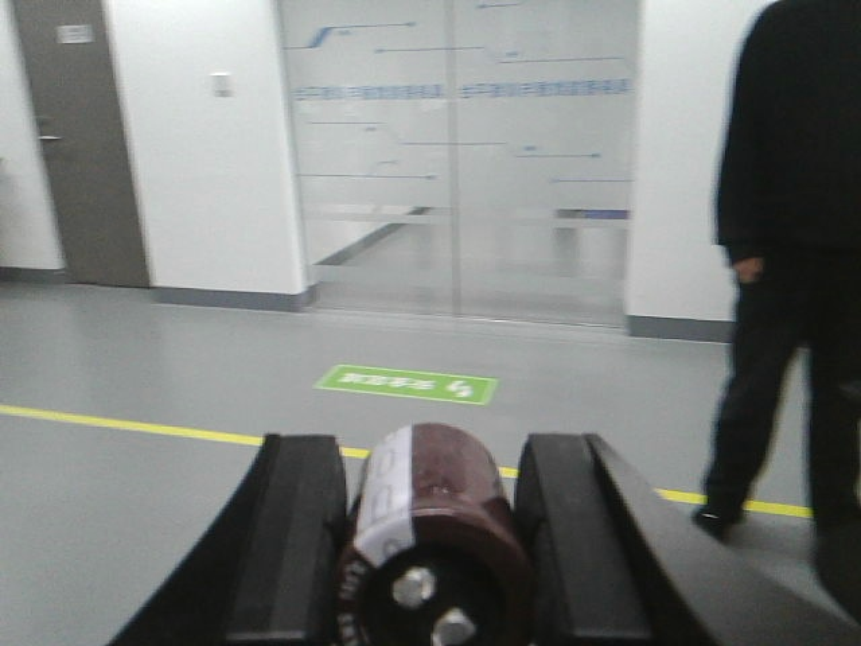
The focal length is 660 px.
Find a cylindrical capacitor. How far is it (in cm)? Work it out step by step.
Location: (437, 518)
Edge pixels: (351, 534), (517, 534)
Size in the image = 517 - 351 = 166 px
Physical size ≈ 2.2 cm
Distance from the camera = focal length * physical size / size in the image = 660 * 2.2 / 166 = 8.7 cm
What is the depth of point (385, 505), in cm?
9.2
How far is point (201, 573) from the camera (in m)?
0.078
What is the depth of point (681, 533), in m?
0.081
